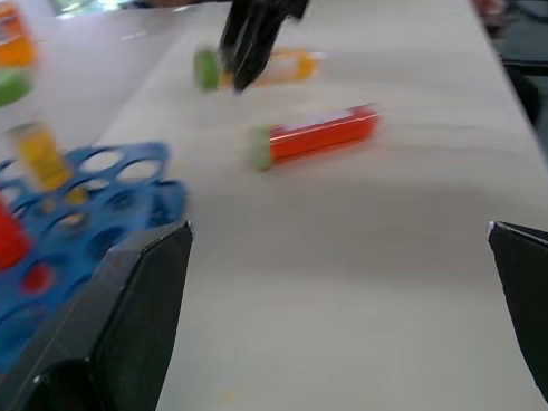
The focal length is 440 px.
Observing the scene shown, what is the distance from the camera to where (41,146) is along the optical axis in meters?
0.298

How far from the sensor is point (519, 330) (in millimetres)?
86

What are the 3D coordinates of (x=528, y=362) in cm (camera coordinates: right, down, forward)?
(5.0, 3.1, 8.2)

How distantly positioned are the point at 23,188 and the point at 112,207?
7.6 centimetres

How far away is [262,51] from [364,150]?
0.386 feet

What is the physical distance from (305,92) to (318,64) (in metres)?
0.070

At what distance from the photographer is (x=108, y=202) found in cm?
29.5

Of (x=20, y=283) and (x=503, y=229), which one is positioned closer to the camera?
(x=503, y=229)

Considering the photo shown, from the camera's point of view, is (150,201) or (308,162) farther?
(308,162)

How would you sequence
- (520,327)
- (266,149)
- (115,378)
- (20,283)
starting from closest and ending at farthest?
(115,378) < (520,327) < (20,283) < (266,149)

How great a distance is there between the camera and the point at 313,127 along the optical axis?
36.3 centimetres

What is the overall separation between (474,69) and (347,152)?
200 mm

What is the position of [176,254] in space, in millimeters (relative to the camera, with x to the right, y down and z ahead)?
(-20, 10, 94)

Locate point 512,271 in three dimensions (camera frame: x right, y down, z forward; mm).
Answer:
(51, 14, 89)

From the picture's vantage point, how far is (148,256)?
7.9cm

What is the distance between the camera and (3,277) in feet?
0.836

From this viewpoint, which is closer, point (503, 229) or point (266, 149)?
point (503, 229)

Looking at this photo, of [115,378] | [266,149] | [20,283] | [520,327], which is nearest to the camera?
[115,378]

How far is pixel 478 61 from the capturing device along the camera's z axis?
0.475m

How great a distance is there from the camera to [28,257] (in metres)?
0.264

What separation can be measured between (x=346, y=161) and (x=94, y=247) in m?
0.207

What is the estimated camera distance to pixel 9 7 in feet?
2.031

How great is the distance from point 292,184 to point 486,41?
33.8 centimetres
